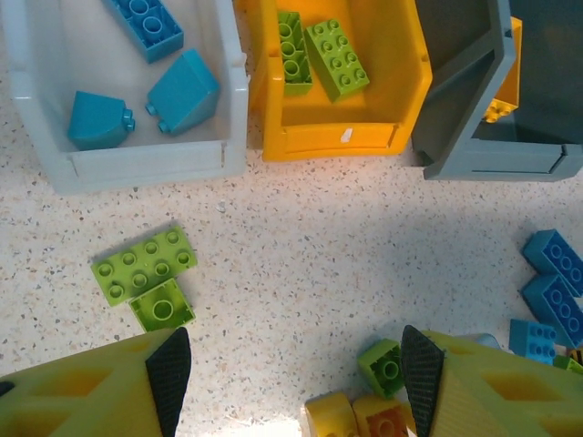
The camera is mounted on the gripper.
Prompt: Identify whether the green brick @ (140,268) is left or right of the gripper in the image.
Response: left

Prompt: As seen by the hand camera, should the hand move up or down to line up on the yellow lego @ (331,414)?
Response: down

Prompt: Say the move that gets the fingers lined up with the green lego @ (334,59). (in centimeters)
Response: right 3.0 centimeters; up 5.7 centimeters

Prompt: Which way should the end effector shift to line up with the yellow lego @ (331,414), left or right?
Response: right

